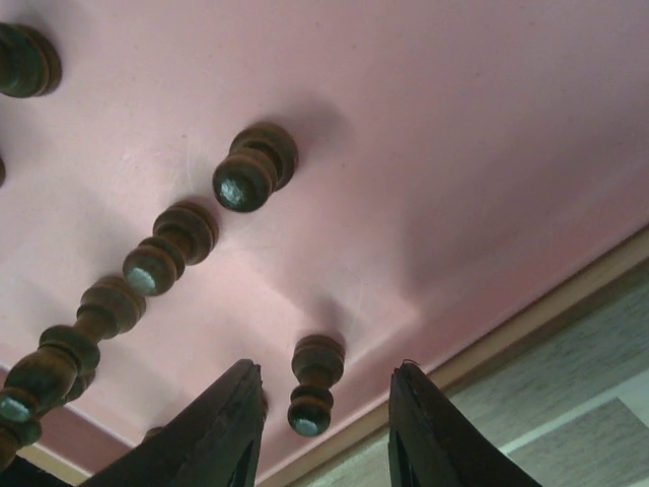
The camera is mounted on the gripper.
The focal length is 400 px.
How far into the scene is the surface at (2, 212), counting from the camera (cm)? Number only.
11.2
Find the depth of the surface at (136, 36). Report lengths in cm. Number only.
8.9
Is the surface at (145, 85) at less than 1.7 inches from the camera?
no
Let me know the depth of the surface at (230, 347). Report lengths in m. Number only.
0.124
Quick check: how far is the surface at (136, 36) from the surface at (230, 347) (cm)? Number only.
8.8
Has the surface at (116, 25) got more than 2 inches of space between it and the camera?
yes
